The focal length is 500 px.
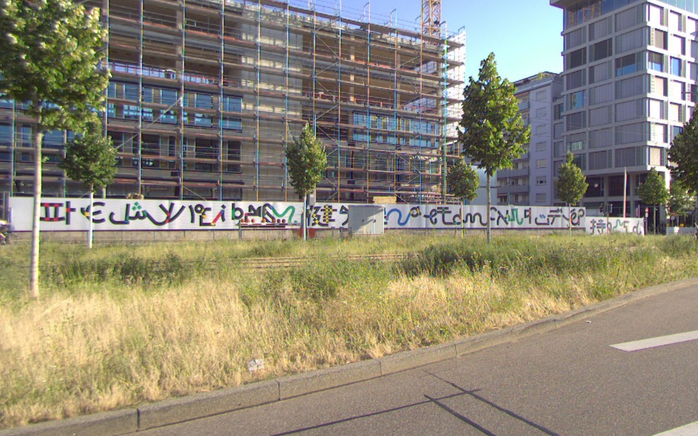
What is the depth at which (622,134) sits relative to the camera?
66.2 metres

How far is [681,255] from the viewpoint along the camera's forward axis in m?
13.2

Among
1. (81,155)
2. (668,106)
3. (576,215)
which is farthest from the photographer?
(668,106)

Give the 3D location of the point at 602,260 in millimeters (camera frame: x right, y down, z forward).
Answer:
(5309, 865, 10070)

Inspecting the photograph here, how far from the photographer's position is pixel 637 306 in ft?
24.9

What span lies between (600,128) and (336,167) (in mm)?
43005

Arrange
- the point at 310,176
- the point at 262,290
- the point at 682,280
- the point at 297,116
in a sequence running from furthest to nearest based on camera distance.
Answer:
1. the point at 297,116
2. the point at 310,176
3. the point at 682,280
4. the point at 262,290

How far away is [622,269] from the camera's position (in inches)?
448

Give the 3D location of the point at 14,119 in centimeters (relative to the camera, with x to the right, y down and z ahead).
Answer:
(-2441, -695, 3874)

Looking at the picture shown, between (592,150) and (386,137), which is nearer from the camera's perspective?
(386,137)

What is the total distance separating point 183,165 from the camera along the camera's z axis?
43.5 m

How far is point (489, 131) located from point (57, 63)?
29.5 feet

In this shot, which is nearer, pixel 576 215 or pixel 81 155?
pixel 81 155

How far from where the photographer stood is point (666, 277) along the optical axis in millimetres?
10037

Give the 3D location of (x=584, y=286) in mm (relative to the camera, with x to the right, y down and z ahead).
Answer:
(4072, 1132, 8314)

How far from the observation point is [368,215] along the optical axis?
30443 millimetres

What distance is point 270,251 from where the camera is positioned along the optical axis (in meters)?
20.3

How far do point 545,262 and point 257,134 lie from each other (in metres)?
37.0

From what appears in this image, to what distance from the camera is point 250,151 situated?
1811 inches

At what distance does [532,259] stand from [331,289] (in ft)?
16.7

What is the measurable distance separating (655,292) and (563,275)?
173 cm

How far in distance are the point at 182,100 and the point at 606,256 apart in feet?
129

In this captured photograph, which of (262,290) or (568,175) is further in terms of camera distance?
(568,175)
